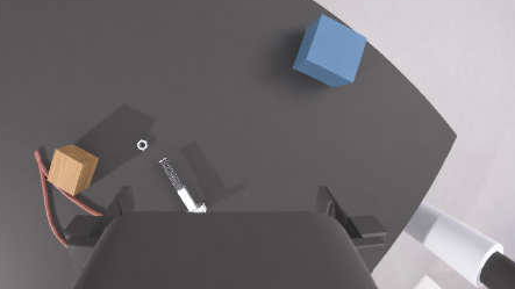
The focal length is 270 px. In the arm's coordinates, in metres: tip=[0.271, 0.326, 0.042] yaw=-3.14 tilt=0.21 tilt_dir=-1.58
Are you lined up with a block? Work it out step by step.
Block: pixel (330, 52)
Going straight down, the gripper lands at: (224, 159)
Error right in the image ≈ 0.090 m
Error up in the image ≈ 0.102 m
Image right, in the arm's axes = (cos(yaw), sin(yaw)) = (cos(-3.14), sin(-3.14)) = (-1.000, -0.002)
Image up, in the arm's axes = (-sin(yaw), cos(yaw)) = (0.002, -1.000)
Move = error right * image right + error up * image up = 0.090 * (-1.000, -0.002) + 0.102 * (0.002, -1.000) = (-0.090, -0.102) m
Goal = tip + move = (0.271, 0.326) + (-0.090, -0.102) = (0.181, 0.224) m
Distance to move = sqrt((-0.090)^2 + (-0.102)^2) = 0.136 m
Lined up (within 0.02 m)? 0.136 >= 0.02, so no
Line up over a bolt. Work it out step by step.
Bolt: pixel (181, 188)
Going straight down, the gripper lands at: (224, 159)
Error right in the image ≈ -0.041 m
Error up in the image ≈ -0.027 m
Image right, in the arm's axes = (cos(yaw), sin(yaw)) = (cos(-3.14), sin(-3.14)) = (-1.000, -0.002)
Image up, in the arm's axes = (-sin(yaw), cos(yaw)) = (0.002, -1.000)
Move = error right * image right + error up * image up = -0.041 * (-1.000, -0.002) + (-0.027) * (0.002, -1.000) = (0.041, 0.027) m
Goal = tip + move = (0.271, 0.326) + (0.041, 0.027) = (0.312, 0.353) m
Distance to move = sqrt(0.041^2 + 0.027^2) = 0.049 m
Lined up already (within 0.02 m)? 0.049 >= 0.02, so no
